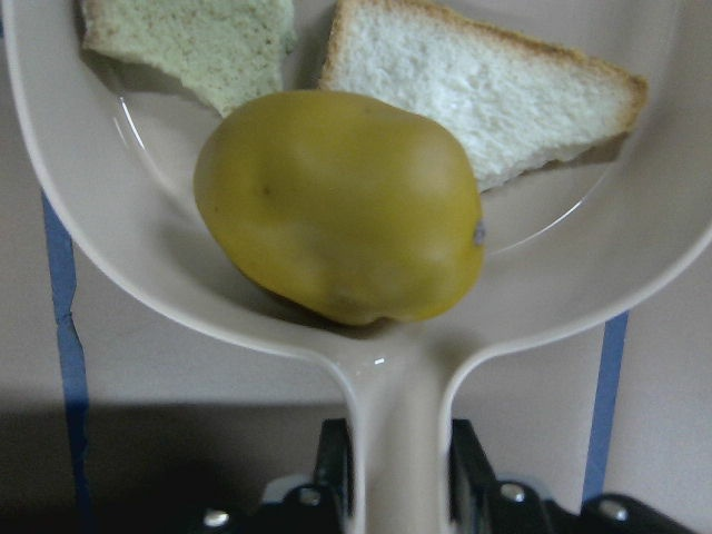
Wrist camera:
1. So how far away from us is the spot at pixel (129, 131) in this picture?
18.1 cm
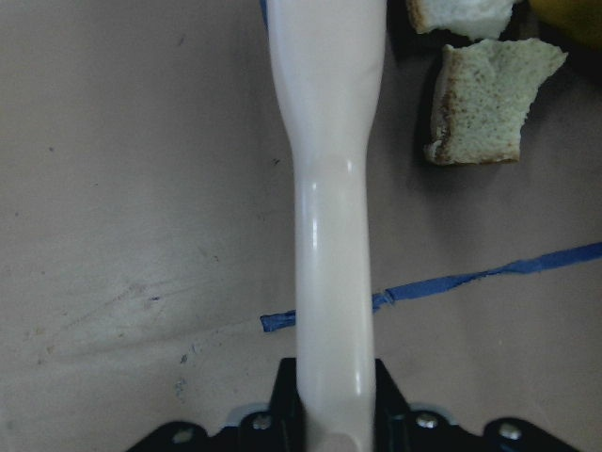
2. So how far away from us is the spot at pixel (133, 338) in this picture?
28.8 cm
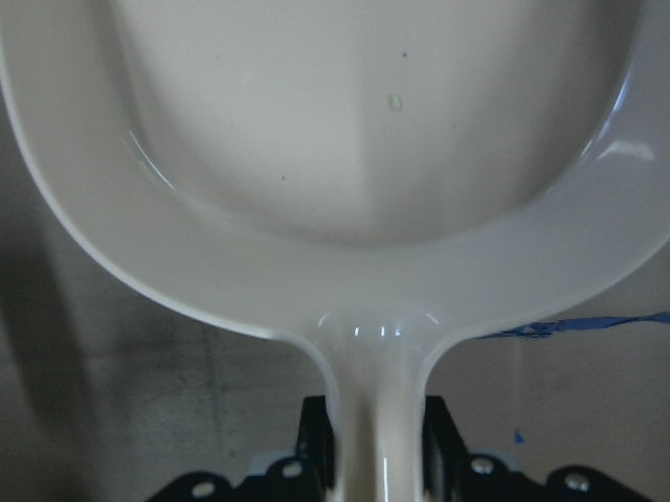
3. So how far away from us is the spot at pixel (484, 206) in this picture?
21.0 cm
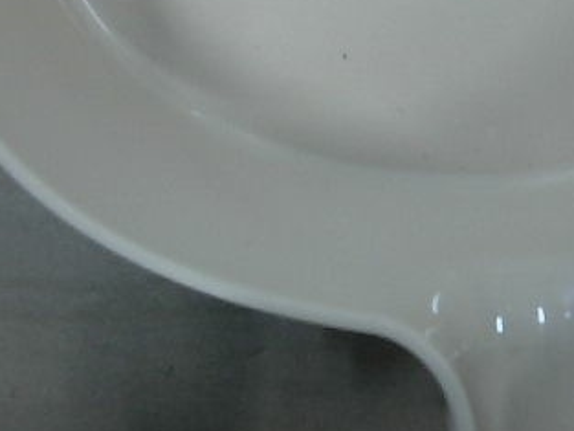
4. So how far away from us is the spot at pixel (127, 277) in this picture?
21.1 cm
